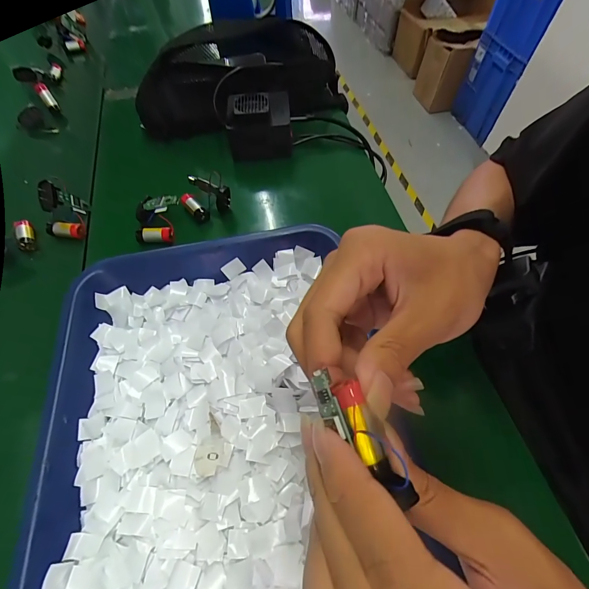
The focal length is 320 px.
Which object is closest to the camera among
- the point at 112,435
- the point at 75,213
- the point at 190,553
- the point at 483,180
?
the point at 190,553

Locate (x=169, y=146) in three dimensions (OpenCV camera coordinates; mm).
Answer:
(-180, -212, 460)

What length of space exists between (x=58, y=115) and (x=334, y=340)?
59.0cm

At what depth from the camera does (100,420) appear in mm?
247

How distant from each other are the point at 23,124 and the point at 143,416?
19.02 inches

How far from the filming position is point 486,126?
1.572m

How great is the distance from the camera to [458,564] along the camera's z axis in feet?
0.381

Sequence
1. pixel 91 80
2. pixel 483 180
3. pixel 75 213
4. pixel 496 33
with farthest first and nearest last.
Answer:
1. pixel 496 33
2. pixel 91 80
3. pixel 75 213
4. pixel 483 180

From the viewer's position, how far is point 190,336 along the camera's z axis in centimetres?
27.7

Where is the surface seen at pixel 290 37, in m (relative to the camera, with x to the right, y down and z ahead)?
(-0.006, -0.403, 0.504)

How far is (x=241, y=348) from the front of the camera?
0.266 meters

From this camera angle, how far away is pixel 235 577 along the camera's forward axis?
193mm

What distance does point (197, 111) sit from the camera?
1.413 feet

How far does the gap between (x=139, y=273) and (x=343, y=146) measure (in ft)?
0.981

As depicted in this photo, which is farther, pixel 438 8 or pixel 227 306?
pixel 438 8

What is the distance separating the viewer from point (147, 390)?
0.258 metres

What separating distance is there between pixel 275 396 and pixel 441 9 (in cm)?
281.0

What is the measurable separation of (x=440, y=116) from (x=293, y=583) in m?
2.137

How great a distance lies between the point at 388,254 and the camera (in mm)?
148

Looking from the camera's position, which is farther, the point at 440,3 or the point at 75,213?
the point at 440,3

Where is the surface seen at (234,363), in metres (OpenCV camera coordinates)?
(-0.049, 0.056, 0.260)

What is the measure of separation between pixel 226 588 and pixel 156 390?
0.136 metres

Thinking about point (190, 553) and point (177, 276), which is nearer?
point (190, 553)
